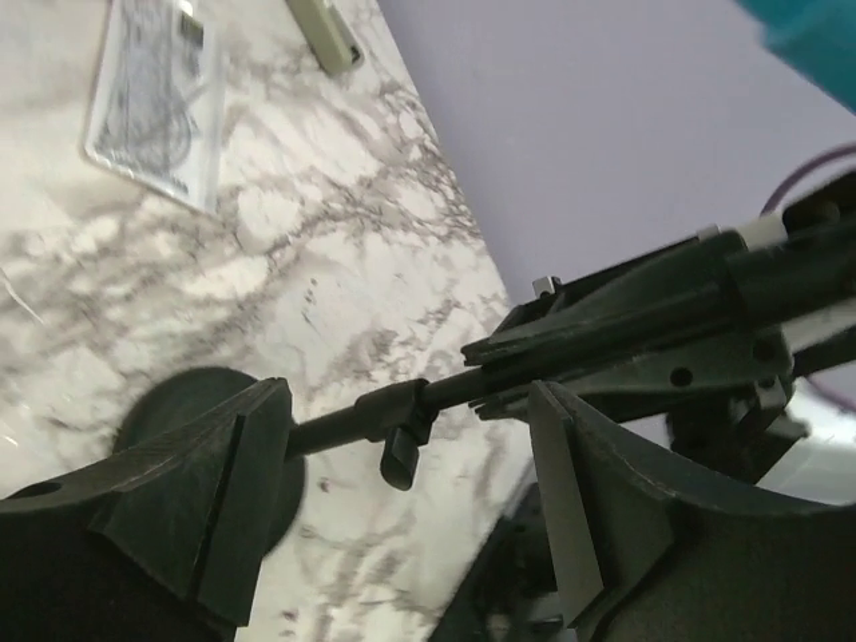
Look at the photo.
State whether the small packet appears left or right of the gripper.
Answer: Left.
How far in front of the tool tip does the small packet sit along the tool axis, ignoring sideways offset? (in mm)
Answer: Roughly 236 mm.
